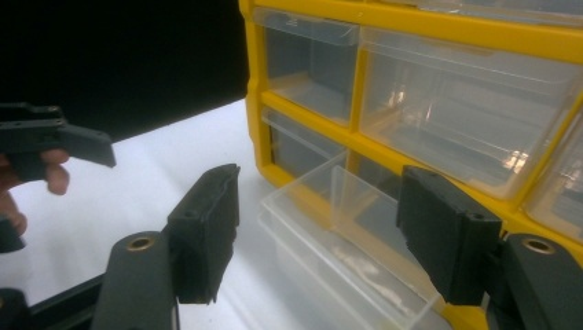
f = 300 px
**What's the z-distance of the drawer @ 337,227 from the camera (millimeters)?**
287 mm

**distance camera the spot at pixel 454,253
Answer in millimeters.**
72 mm

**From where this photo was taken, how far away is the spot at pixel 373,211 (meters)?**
0.232 m

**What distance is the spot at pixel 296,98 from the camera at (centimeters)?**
28.6 cm

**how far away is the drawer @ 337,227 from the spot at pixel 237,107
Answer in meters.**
0.343 m

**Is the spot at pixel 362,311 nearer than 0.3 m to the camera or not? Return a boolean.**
true

